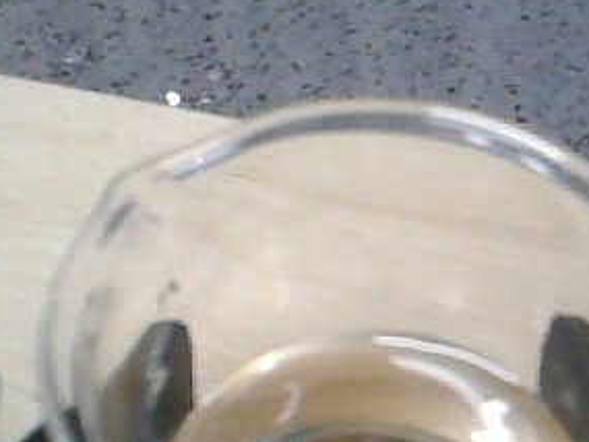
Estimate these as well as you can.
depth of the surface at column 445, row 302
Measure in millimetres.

111 mm.

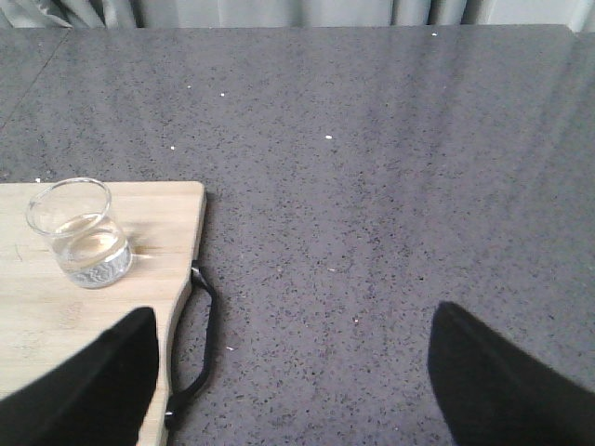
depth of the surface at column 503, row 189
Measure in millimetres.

403 mm.

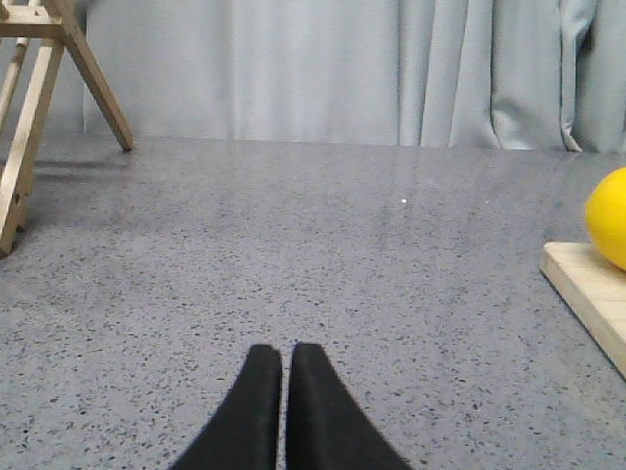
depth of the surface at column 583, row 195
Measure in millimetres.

549 mm.

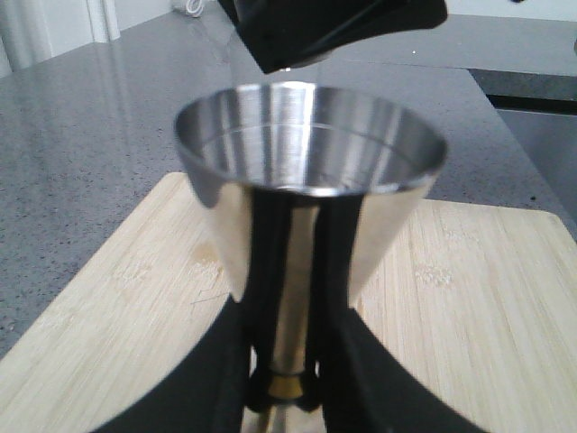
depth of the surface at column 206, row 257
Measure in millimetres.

251 mm.

